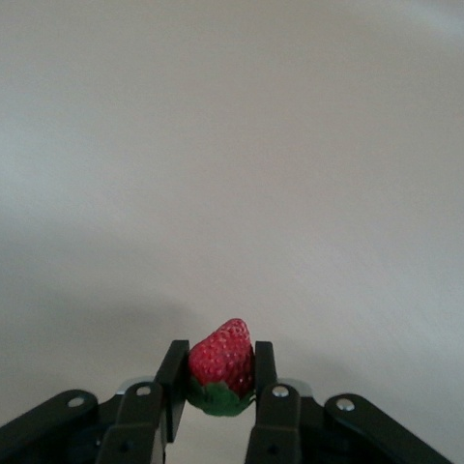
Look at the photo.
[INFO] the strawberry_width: 1 inch
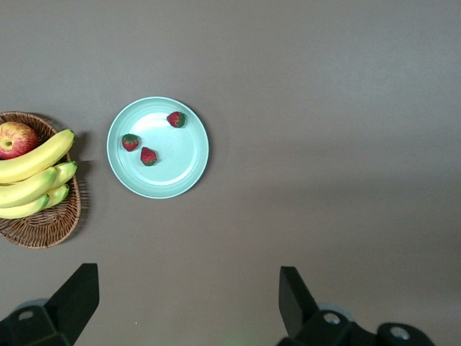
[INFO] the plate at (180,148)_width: 8 inches
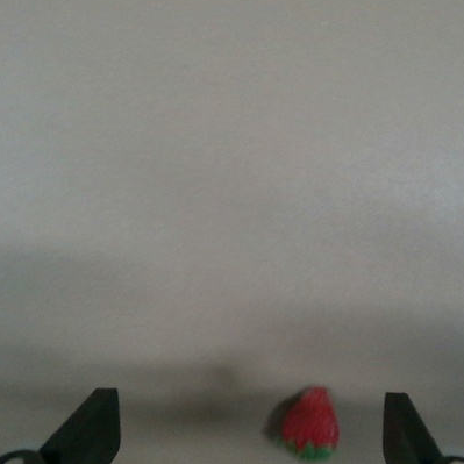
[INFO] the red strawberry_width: 1 inch
